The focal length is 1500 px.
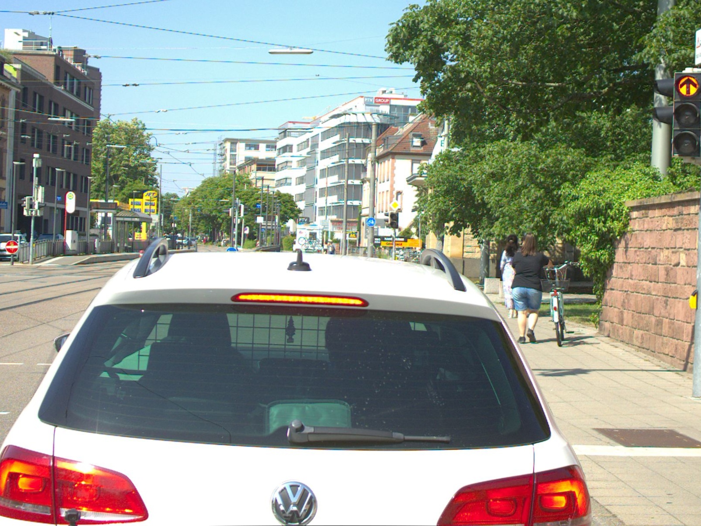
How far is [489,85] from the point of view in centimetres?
2809

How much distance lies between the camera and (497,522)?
3600 millimetres

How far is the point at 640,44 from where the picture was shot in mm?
27114

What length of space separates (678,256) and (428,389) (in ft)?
51.4

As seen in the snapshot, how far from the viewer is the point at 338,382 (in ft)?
12.3

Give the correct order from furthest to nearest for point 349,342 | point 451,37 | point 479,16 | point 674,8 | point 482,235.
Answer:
point 482,235, point 451,37, point 479,16, point 674,8, point 349,342

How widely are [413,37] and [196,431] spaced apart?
24.4m

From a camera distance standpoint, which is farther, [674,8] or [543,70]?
[543,70]

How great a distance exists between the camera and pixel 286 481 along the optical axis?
360cm

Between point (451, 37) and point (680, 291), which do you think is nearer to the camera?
point (680, 291)

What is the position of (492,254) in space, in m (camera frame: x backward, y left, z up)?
(-58.94, -5.55, 0.33)

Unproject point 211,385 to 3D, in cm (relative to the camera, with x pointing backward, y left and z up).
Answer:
(-374, 35, -30)

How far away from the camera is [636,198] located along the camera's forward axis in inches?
844

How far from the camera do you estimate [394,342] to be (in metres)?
3.88

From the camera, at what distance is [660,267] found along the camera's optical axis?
20.0m

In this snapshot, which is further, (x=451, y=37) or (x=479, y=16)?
(x=451, y=37)

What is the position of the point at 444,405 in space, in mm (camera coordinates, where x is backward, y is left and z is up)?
(-3774, -235, -356)

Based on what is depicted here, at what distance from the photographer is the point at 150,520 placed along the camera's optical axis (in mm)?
3632

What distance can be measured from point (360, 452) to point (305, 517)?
8.7 inches

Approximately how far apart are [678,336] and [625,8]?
725 cm

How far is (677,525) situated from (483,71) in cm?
2073

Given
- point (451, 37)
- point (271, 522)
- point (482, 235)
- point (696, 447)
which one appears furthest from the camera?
point (482, 235)

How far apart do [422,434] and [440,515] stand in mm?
229
